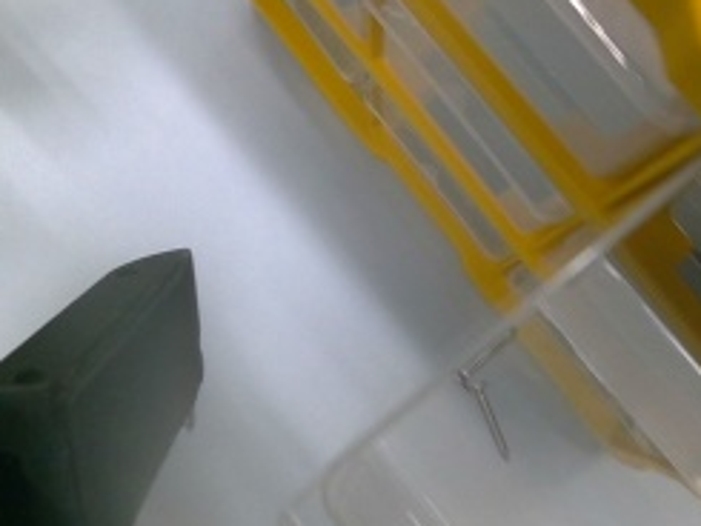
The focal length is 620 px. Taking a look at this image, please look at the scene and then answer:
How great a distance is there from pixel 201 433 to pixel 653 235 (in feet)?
0.999

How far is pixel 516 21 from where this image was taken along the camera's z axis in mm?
168

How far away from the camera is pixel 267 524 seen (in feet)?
1.285

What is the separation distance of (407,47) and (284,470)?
0.275m

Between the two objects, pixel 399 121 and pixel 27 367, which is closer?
pixel 27 367

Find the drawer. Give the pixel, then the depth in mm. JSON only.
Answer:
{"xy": [542, 470], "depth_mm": 389}

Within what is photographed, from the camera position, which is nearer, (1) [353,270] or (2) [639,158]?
(2) [639,158]

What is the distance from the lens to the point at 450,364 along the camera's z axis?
0.401 metres

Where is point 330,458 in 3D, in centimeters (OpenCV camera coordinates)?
(-1.1, 12.2, 39.5)

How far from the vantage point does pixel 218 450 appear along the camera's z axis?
15.69 inches

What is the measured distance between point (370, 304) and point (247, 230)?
0.311 ft

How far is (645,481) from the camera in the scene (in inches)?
15.19

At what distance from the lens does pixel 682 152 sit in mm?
148

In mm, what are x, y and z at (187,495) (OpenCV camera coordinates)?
(-99, 143, 395)

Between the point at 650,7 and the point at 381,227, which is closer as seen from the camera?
the point at 650,7

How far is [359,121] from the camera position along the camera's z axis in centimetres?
39.7

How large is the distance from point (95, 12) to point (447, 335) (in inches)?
12.95

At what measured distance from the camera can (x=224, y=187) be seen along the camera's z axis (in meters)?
0.421
